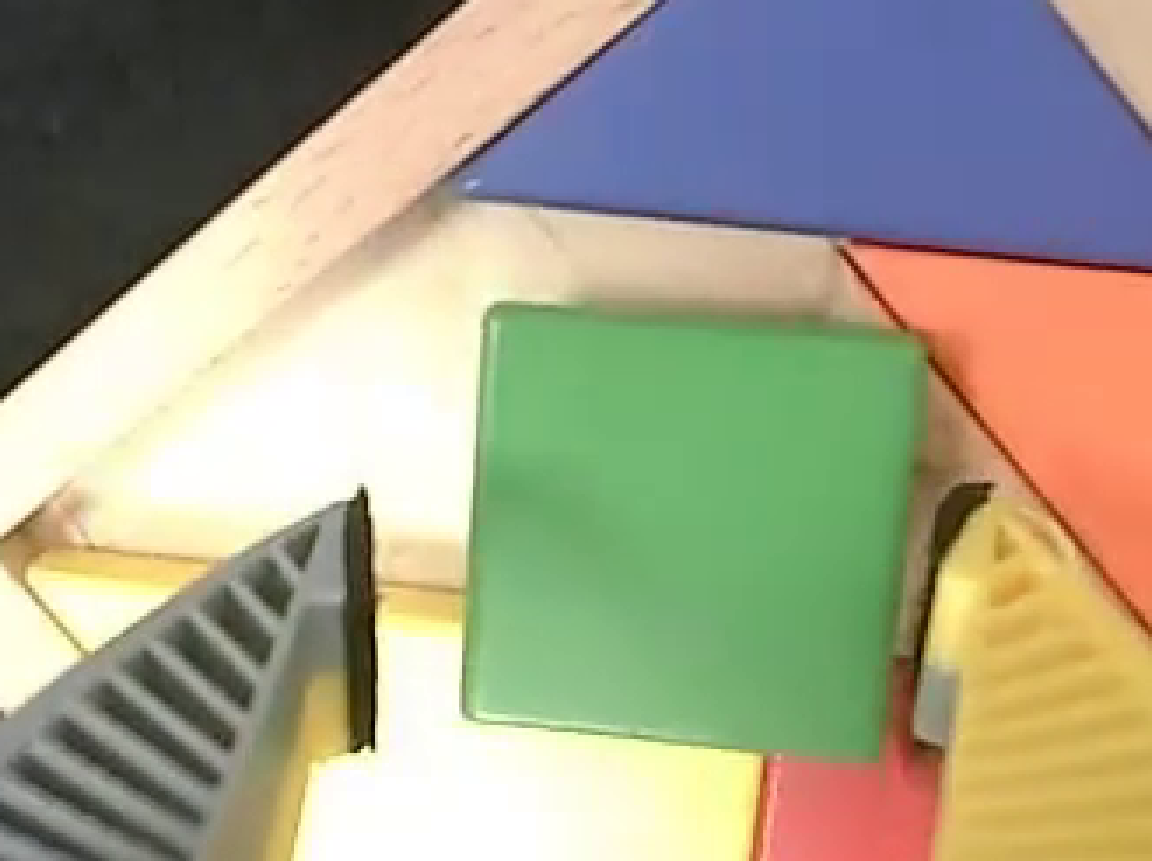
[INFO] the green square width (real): 3.5 cm
